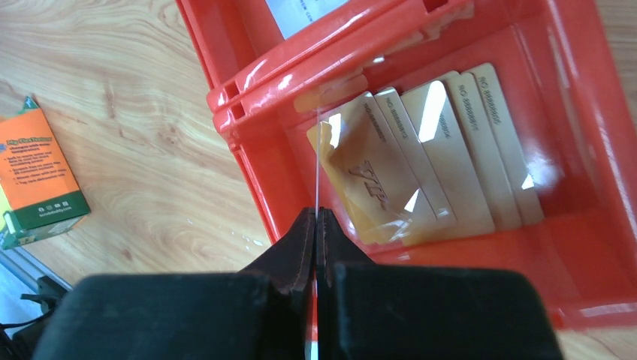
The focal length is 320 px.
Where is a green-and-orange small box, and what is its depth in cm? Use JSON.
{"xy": [43, 202], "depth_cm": 34.7}
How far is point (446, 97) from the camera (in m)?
0.166
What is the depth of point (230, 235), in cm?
27.8
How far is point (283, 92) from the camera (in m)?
0.132
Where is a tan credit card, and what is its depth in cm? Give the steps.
Location: (490, 86)
Endpoints: (480, 66), (537, 223)
Size in the image = √((537 − 480)² + (223 − 66)²) = 167 px
True size ≈ 8.4 cm
Depth = focal length × true size ÷ size in the image = 320 × 8.4 ÷ 167 = 16.1 cm
